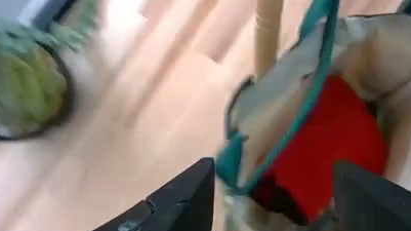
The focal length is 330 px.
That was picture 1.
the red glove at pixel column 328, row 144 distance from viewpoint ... 10 in.
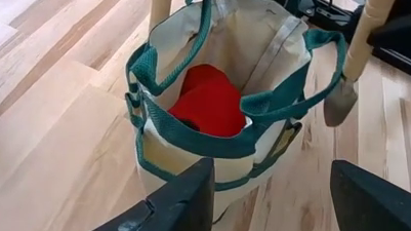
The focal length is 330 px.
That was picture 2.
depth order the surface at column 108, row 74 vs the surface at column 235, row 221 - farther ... The surface at column 108, row 74.
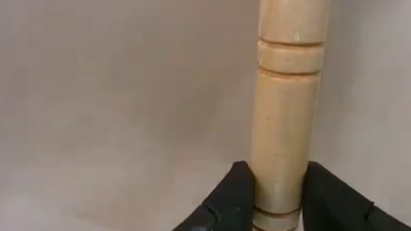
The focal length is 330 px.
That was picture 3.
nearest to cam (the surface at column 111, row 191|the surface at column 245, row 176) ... The surface at column 245, row 176.
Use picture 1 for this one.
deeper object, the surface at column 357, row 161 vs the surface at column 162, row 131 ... The surface at column 162, row 131.
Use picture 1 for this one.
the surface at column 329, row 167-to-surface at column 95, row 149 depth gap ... 4 in.
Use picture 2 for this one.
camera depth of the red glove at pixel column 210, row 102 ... 13 in.
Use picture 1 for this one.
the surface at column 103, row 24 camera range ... 15 in.
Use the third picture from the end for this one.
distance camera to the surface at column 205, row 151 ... 14 in.
